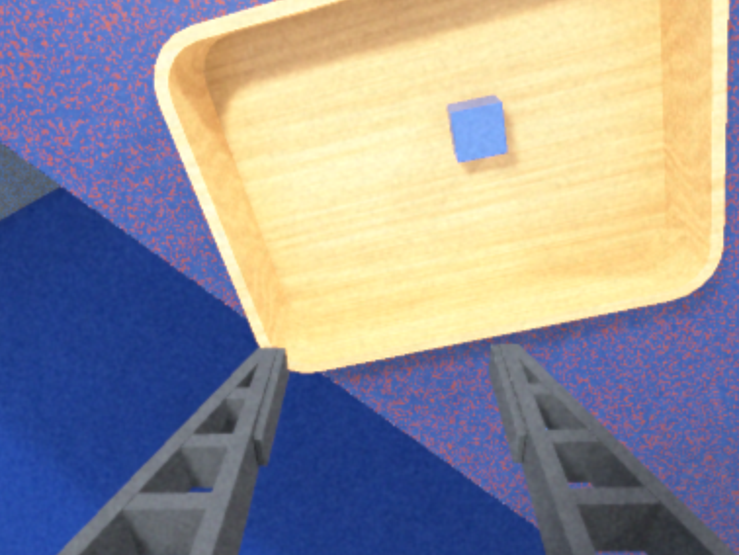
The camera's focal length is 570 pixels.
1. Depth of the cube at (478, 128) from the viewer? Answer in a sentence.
The distance between the lens and the cube at (478, 128) is 29.5 cm.
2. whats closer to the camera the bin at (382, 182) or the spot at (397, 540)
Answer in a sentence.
Of the bin at (382, 182) and the spot at (397, 540), the lower depth value goes to the bin at (382, 182).
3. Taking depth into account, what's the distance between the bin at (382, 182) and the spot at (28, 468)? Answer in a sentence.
The real-world distance between the bin at (382, 182) and the spot at (28, 468) is approximately 48.2 cm.
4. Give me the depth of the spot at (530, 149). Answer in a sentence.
The range from the camera to the spot at (530, 149) is 32.5 cm.
